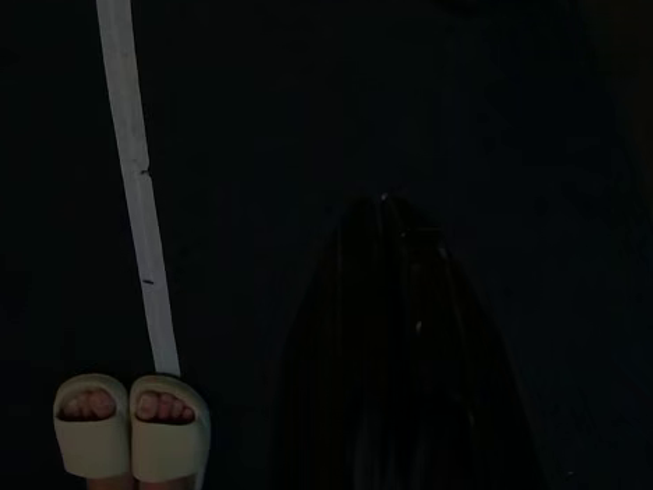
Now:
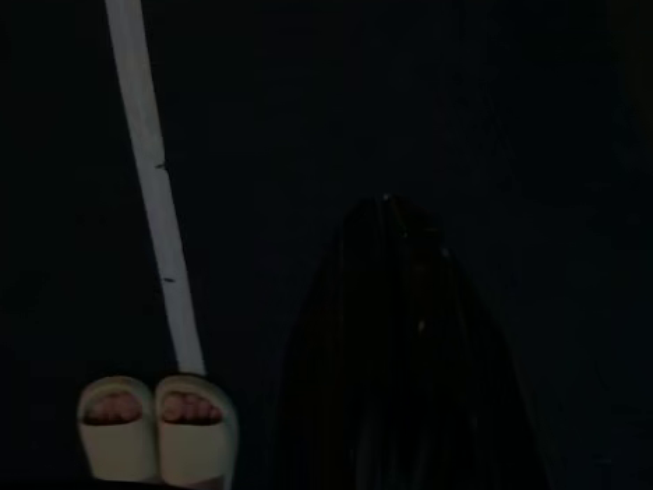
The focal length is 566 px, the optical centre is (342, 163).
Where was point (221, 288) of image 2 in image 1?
[199, 292]
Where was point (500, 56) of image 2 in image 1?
[478, 81]
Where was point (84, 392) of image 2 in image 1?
[60, 389]
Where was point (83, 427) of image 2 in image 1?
[57, 423]
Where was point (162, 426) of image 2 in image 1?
[135, 424]
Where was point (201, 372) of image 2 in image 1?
[177, 372]
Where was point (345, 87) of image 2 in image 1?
[327, 104]
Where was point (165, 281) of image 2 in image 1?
[144, 283]
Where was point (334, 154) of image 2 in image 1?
[314, 167]
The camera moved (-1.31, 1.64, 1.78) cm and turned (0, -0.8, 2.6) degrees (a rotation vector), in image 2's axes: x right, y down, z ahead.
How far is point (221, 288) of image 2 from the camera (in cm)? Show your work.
Match in image 1: (199, 292)
Lens distortion: small
With the camera's turn undone = (199, 292) rotated by (0, 0.8, -2.6) degrees = (213, 298)
Shift in y = 298 - 288 = 10 px
Pixels from centre = 298 - 163 = 135 px
Depth = (focal length * move down - pixels from centre * move ahead) / shift = (566 * 1.64 - 135 * 1.78) / 10 = (928.24 - 240.3) / 10 = 687.94 / 10 = 68.8 cm
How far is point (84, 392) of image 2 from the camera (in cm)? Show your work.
Match in image 1: (60, 389)
Lens distortion: small
With the camera's turn undone = (60, 389) rotated by (0, 0.8, -2.6) degrees = (80, 400)
Shift in y = 400 - 392 = 8 px, too small to triangulate
Depth ≈ 72.6 cm
